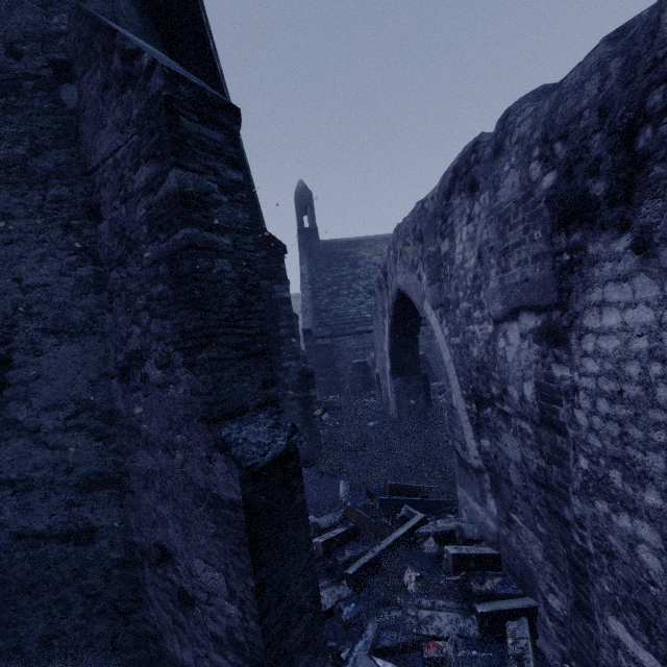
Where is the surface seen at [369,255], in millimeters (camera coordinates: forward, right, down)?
(20734, 2235, -4827)

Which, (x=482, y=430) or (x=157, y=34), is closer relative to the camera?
(x=482, y=430)

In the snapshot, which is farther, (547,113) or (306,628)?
(306,628)

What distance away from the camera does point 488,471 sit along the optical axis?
3592 mm

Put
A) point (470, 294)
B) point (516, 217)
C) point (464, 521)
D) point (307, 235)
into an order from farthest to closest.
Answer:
point (307, 235) > point (464, 521) > point (470, 294) > point (516, 217)

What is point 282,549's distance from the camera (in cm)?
249

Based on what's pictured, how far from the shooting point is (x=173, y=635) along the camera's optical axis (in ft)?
9.55

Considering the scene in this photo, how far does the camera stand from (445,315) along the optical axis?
13.6 ft

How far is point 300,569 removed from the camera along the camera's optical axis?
2.60 metres

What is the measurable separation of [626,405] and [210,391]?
98.2 inches

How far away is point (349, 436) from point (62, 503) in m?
6.00

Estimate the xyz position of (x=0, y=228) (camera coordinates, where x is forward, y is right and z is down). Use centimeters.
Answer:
(312, -312, -98)

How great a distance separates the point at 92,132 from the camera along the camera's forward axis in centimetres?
301

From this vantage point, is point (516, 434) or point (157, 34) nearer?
point (516, 434)

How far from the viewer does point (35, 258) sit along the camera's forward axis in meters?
3.14

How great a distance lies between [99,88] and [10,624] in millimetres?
4947

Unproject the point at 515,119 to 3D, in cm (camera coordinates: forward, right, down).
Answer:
(245, 134, -157)

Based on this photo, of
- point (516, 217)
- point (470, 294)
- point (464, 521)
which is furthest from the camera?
point (464, 521)

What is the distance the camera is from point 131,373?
2975 mm

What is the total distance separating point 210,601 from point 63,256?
3273 millimetres

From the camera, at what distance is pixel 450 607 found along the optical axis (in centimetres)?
327

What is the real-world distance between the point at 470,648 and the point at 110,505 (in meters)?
3.35

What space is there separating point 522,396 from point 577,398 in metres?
0.63
